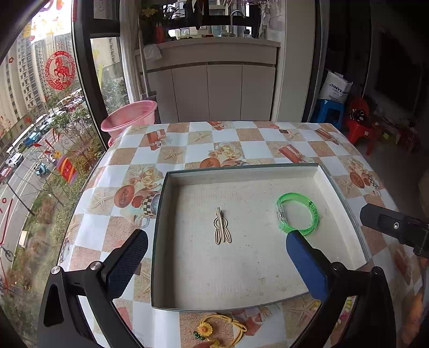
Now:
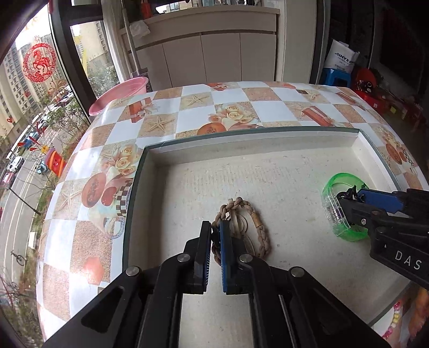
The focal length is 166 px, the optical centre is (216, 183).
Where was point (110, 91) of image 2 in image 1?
[121, 109]
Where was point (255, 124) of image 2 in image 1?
[240, 160]
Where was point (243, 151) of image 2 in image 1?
[229, 180]
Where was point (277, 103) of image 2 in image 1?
[260, 143]
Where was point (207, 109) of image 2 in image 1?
[208, 146]
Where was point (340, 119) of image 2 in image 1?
[311, 154]
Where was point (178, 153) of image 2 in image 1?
[187, 178]
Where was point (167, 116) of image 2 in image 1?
[178, 148]
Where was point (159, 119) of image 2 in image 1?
[172, 150]
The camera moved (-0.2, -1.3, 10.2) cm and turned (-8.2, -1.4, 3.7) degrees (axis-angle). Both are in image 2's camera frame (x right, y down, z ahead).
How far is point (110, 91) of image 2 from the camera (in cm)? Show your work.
Match in image 1: (121, 109)
Lens distortion: too large to triangulate
Depth by eye ≈ 78.5 cm
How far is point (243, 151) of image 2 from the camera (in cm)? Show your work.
Match in image 1: (229, 180)
Lens distortion: small
With the camera's turn undone = (229, 180) rotated by (8.2, 1.4, -3.7) degrees = (232, 155)
Parallax in x = 232 - 243 = -11 px
Pixels from centre = 232 - 216 = 16 px
Depth = (focal length × move right - pixels from centre × move ahead) / parallax = (166 × (-0.2) - 16 × 10.2) / (-11) = (-33.2 - 163.2) / (-11) = -196.4 / (-11) = 17.9 cm
